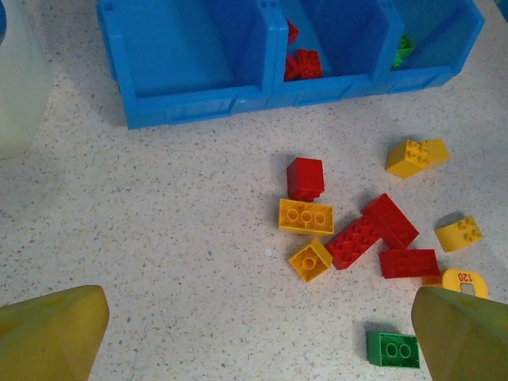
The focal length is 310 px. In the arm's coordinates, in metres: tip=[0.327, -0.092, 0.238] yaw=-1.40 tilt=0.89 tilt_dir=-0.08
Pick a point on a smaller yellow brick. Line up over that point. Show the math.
Smaller yellow brick: at (463, 233)
Going straight down, the gripper lands at: (189, 309)
Gap right in the picture ≈ 0.335 m
Gap up in the picture ≈ 0.094 m
Picture right, in the arm's axes = (cos(yaw), sin(yaw)) = (cos(-1.40), sin(-1.40)) = (0.170, -0.985)
Picture up, in the arm's axes = (-sin(yaw), cos(yaw)) = (0.985, 0.170)
Move = gap right × picture right + gap up × picture up = 0.335 × (0.170, -0.985) + 0.094 × (0.985, 0.170) = (0.150, -0.314) m
Goal = tip + move = (0.327, -0.092) + (0.150, -0.314) = (0.477, -0.406) m
Length of the move = √(0.150² + (-0.314)²) = 0.348 m
Lined up before moving (within 0.02 m)? 0.348 ≥ 0.02, so no
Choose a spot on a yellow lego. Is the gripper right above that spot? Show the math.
Yellow lego: at (300, 217)
Going straight down, the gripper lands at: (189, 309)
Gap right in the picture ≈ 0.109 m
Gap up in the picture ≈ 0.095 m
Picture right, in the arm's axes = (cos(yaw), sin(yaw)) = (cos(-1.40), sin(-1.40)) = (0.170, -0.985)
Picture up, in the arm's axes = (-sin(yaw), cos(yaw)) = (0.985, 0.170)
Move = gap right × picture right + gap up × picture up = 0.109 × (0.170, -0.985) + 0.095 × (0.985, 0.170) = (0.112, -0.091) m
Goal = tip + move = (0.327, -0.092) + (0.112, -0.091) = (0.439, -0.183) m
Length of the move = √(0.112² + (-0.091)²) = 0.144 m
Lined up (within 0.02 m)? 0.144 ≥ 0.02, so no
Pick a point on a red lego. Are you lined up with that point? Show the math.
Red lego: at (395, 229)
Going straight down, the gripper lands at: (189, 309)
Gap right in the picture ≈ 0.232 m
Gap up in the picture ≈ 0.092 m
Picture right, in the arm's axes = (cos(yaw), sin(yaw)) = (cos(-1.40), sin(-1.40)) = (0.170, -0.985)
Picture up, in the arm's axes = (-sin(yaw), cos(yaw)) = (0.985, 0.170)
Move = gap right × picture right + gap up × picture up = 0.232 × (0.170, -0.985) + 0.092 × (0.985, 0.170) = (0.130, -0.213) m
Goal = tip + move = (0.327, -0.092) + (0.130, -0.213) = (0.457, -0.305) m
Length of the move = √(0.130² + (-0.213)²) = 0.250 m
Lined up (within 0.02 m)? 0.250 ≥ 0.02, so no
